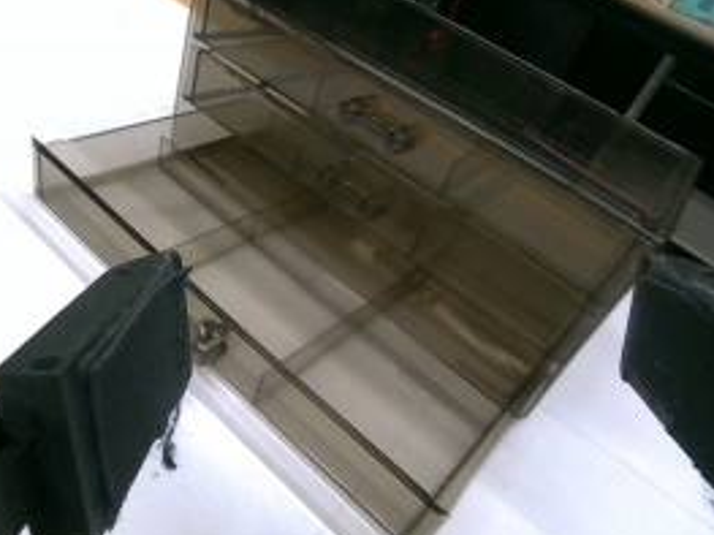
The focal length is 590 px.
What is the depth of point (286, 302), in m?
0.270
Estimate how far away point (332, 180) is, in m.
0.265
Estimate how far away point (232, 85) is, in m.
0.287
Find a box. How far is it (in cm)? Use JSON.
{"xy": [411, 207], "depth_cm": 25.3}
